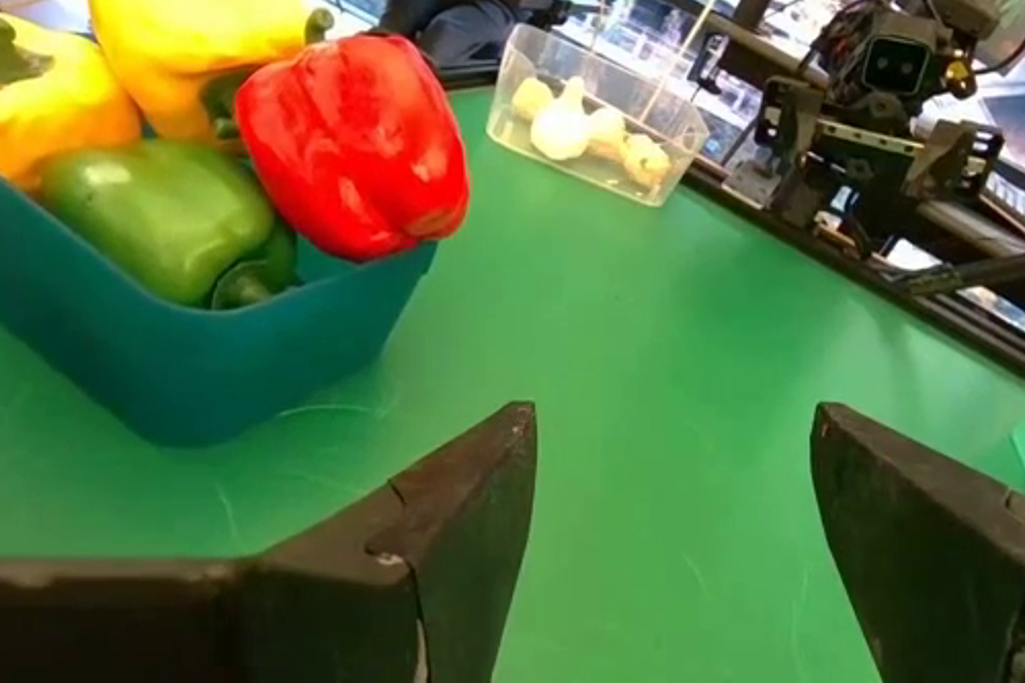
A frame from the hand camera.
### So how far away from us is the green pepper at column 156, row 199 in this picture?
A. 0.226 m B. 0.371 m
A

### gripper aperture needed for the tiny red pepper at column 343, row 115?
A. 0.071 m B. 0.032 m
A

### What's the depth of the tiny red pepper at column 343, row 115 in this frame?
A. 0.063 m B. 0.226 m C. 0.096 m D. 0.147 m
B

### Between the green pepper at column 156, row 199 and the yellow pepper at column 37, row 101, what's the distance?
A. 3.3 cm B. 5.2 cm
B

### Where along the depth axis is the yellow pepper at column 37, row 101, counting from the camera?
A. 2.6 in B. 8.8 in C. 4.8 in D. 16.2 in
B

